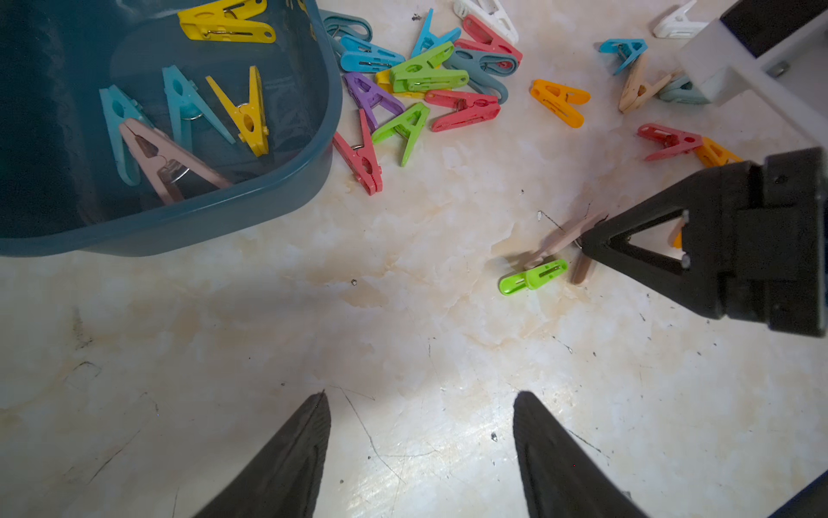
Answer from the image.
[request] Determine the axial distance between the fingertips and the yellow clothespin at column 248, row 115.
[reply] Moving straight along its axis, the tool tip reaches the level of the yellow clothespin at column 248, row 115 after 133 millimeters.
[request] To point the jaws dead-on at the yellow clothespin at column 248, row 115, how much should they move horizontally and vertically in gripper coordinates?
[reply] The in-plane displacement from the gripper axis to the yellow clothespin at column 248, row 115 amounts to 103 millimeters left and 77 millimeters up.
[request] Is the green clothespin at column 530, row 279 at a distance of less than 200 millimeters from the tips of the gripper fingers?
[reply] Yes
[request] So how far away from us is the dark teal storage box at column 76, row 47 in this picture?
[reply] In camera coordinates, the dark teal storage box has a depth of 175 millimeters.
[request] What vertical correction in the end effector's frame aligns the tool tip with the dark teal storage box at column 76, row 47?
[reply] The up/down move of the end effector in its own frame that lines it up with the dark teal storage box at column 76, row 47 is 112 millimeters up.
